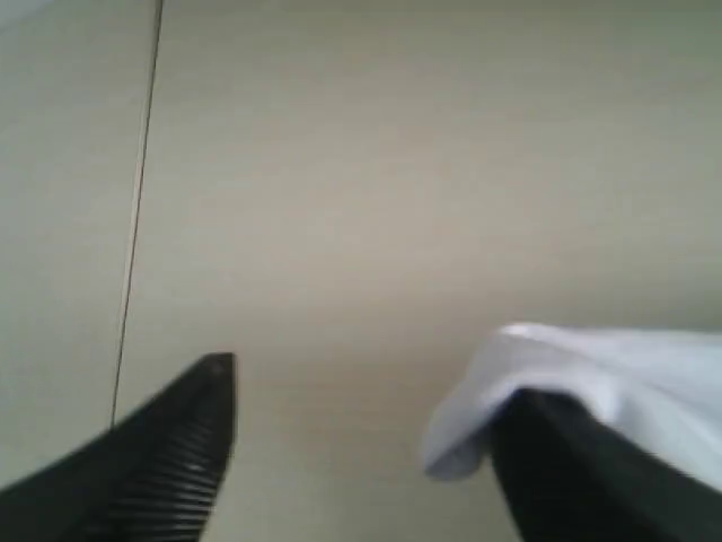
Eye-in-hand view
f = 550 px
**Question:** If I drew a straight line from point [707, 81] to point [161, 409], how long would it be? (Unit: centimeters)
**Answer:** ~25 cm

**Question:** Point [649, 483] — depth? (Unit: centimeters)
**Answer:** ~7 cm

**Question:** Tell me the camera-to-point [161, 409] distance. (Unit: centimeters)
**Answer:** ~9 cm

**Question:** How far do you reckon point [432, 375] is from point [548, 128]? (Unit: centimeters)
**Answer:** ~13 cm

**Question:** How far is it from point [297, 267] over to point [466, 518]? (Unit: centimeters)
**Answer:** ~15 cm

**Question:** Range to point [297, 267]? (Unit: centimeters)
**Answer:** ~32 cm

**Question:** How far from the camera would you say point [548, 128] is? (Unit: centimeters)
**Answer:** ~26 cm

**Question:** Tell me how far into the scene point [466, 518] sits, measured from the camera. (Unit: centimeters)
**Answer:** ~24 cm

